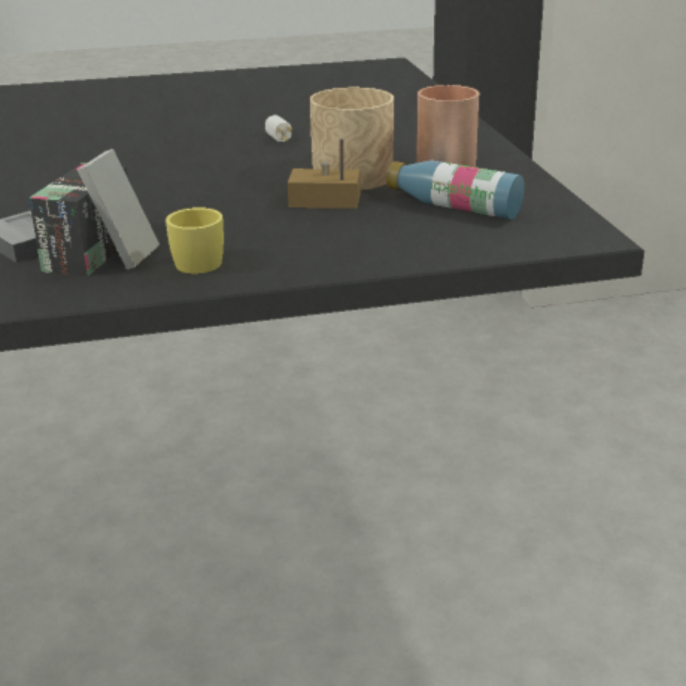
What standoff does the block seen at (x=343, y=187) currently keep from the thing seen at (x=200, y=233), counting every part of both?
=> approx. 5 inches
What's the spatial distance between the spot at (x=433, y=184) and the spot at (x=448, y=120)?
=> approx. 3 inches
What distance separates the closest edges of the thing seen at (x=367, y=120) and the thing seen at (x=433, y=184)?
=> approx. 1 inch
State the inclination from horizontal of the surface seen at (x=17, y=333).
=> approx. 90°
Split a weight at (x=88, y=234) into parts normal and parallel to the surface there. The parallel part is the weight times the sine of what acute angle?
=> approx. 89°
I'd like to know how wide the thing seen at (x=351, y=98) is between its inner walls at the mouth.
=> approx. 3 inches
